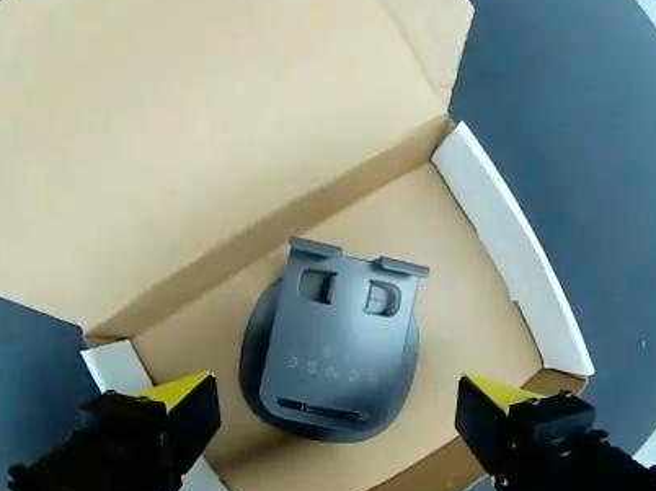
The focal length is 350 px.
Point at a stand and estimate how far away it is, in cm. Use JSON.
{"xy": [332, 345], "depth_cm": 13.9}
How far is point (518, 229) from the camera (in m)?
0.133
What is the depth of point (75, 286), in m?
0.108
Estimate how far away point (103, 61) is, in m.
0.094
